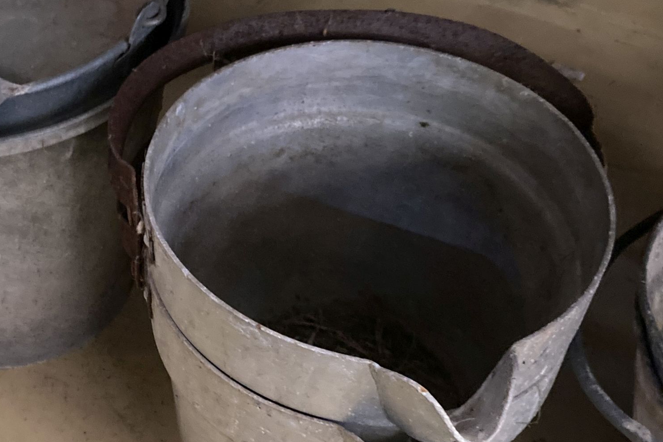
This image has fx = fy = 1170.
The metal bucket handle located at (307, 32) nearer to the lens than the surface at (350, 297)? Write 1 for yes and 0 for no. 1
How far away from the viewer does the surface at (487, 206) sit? It's 0.823 meters away.
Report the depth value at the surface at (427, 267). I'd say 0.902 meters.
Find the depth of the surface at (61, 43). 0.808 meters.
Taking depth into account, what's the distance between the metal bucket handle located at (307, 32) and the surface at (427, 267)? My estimate is 0.221 meters.
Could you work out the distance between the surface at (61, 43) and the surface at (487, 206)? Estimated: 0.318 meters.
